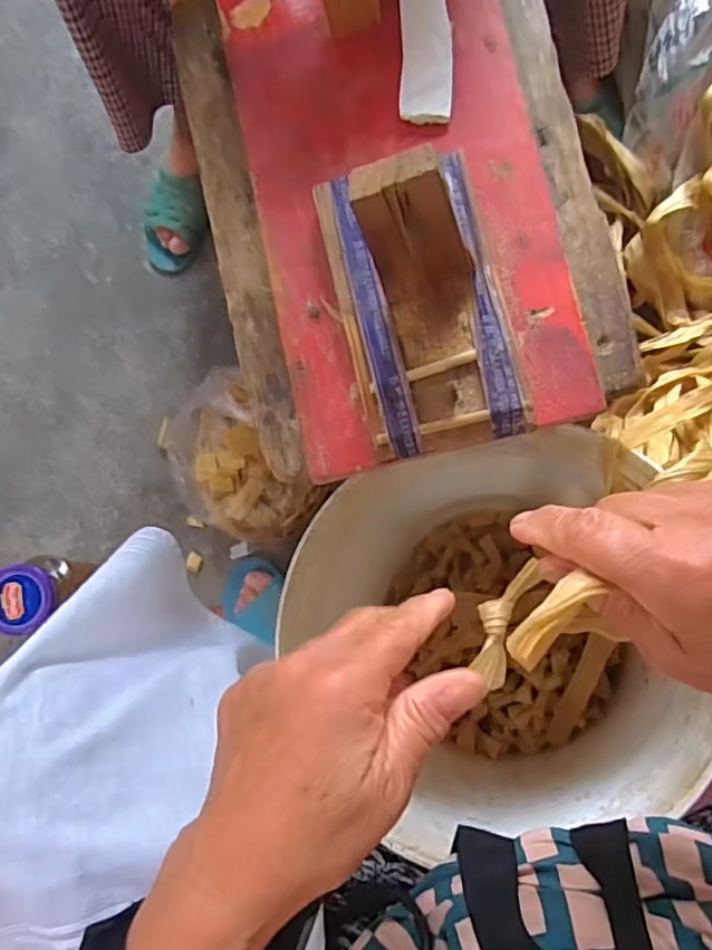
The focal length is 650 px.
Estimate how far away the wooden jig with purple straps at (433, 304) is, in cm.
32.3
